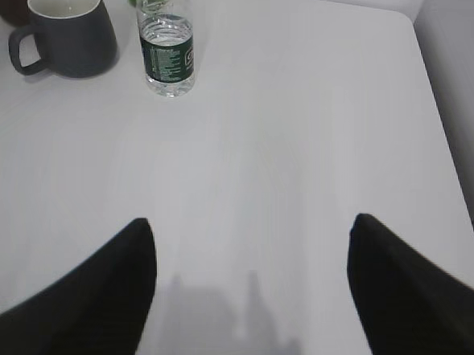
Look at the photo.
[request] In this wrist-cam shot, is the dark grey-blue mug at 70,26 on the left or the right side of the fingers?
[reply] My answer: left.
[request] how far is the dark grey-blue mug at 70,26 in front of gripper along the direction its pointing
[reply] Close to 0.322m.
